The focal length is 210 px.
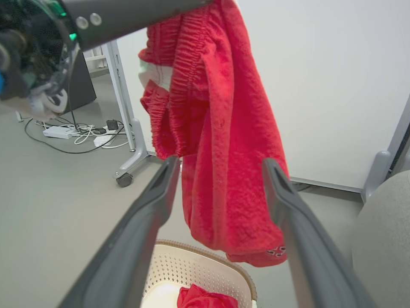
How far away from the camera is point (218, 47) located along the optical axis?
0.385 feet

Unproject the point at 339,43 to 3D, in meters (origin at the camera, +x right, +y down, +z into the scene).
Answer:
(0.356, -0.293, 0.511)

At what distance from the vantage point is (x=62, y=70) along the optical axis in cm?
8.6

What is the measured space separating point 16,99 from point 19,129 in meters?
1.988

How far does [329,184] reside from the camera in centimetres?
73.0

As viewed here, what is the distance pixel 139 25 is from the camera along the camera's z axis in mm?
99

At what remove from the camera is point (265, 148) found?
0.132 metres

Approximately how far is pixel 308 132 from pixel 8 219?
114.0cm

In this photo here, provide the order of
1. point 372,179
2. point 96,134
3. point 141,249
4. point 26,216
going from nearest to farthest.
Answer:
1. point 141,249
2. point 372,179
3. point 26,216
4. point 96,134

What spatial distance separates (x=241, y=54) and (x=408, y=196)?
414 mm

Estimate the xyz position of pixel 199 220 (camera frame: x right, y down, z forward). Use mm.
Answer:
(-4, 47, 149)

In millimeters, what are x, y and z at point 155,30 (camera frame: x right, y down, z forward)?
(-27, -69, 117)

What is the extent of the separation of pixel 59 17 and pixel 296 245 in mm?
119

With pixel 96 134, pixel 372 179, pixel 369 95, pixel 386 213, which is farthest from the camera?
pixel 96 134

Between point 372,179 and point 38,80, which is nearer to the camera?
point 38,80

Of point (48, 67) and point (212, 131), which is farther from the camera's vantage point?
point (212, 131)

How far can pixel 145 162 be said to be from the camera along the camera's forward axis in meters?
1.081

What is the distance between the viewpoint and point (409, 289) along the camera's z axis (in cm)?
23.6

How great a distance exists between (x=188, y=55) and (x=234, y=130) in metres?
0.052

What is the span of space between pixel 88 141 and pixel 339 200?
138.2cm

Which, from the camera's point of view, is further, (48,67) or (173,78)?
(173,78)

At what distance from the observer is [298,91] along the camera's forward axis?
61.6 cm

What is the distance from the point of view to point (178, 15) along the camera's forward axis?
0.108 m
